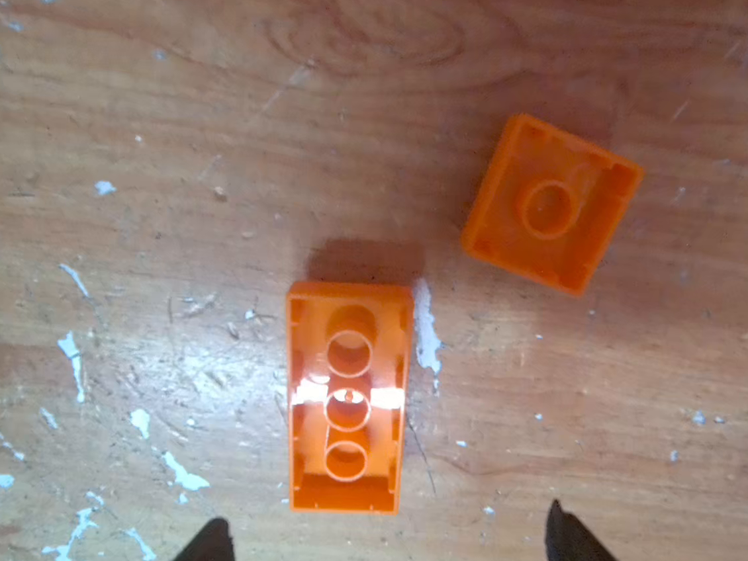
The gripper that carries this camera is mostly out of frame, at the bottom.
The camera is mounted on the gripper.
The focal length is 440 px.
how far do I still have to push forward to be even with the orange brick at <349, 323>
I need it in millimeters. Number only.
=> 37
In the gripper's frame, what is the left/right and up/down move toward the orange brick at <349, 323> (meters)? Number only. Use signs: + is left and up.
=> (+0.012, +0.028)
